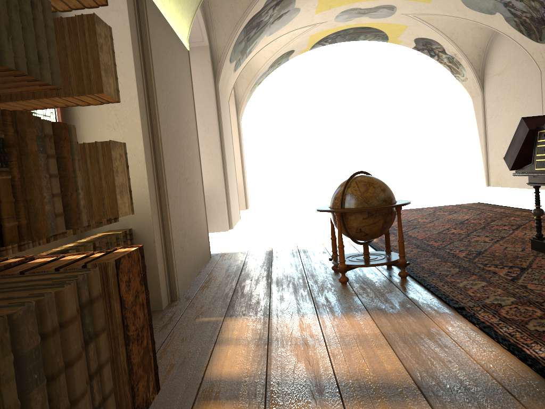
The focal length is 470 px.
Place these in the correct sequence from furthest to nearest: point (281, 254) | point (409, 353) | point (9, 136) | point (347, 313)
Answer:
1. point (281, 254)
2. point (347, 313)
3. point (409, 353)
4. point (9, 136)

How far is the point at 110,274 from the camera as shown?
60.8 inches

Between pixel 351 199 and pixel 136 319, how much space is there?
4708mm

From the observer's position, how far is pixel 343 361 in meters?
3.72

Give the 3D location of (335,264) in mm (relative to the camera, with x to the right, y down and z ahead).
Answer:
(849, 692, 6403)

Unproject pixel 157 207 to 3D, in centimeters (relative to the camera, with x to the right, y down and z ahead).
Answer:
(-144, -8, 593)

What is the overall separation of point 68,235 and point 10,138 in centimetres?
317

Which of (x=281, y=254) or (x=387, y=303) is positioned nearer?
(x=387, y=303)

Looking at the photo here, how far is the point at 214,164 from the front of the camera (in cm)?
1343

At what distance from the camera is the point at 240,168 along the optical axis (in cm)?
2127

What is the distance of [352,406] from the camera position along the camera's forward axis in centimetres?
300

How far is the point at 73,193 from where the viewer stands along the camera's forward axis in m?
1.33

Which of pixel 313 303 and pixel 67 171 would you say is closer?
pixel 67 171

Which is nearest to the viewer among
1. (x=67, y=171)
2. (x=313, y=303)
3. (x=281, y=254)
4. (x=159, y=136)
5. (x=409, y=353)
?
(x=67, y=171)

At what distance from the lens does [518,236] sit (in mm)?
8277

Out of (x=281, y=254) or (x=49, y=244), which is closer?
(x=49, y=244)

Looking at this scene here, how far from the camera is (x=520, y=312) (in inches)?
172

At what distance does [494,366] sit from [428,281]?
7.98 feet

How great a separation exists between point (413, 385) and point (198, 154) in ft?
21.8

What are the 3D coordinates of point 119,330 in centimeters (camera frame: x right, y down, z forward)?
(-51, 39, 156)

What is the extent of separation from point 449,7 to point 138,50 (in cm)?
1517

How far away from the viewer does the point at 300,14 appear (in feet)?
54.3

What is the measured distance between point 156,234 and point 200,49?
29.1ft
